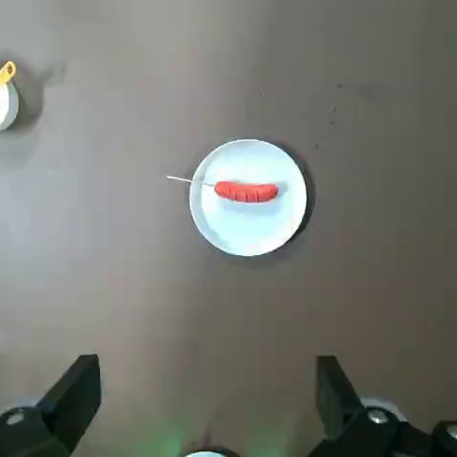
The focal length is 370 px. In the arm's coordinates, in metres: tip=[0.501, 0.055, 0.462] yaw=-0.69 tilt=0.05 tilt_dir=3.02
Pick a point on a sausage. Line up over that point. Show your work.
Sausage: pixel (247, 192)
Where the gripper would land: (239, 223)
Gap right in the image ≈ 0.012 m
Gap up in the image ≈ 0.051 m
Image right, in the arm's axes = (cos(yaw), sin(yaw)) = (cos(-0.69), sin(-0.69)) = (0.771, -0.637)
Image up, in the arm's axes = (-sin(yaw), cos(yaw)) = (0.637, 0.771)
Move = gap right × image right + gap up × image up = 0.012 × (0.771, -0.637) + 0.051 × (0.637, 0.771) = (0.042, 0.032) m
New position = tip + move = (0.501, 0.055) + (0.042, 0.032) = (0.543, 0.087) m
Distance to move = √(0.042² + 0.032²) = 0.053 m
Lined up before the move (within 0.02 m)? 0.053 ≥ 0.02, so no
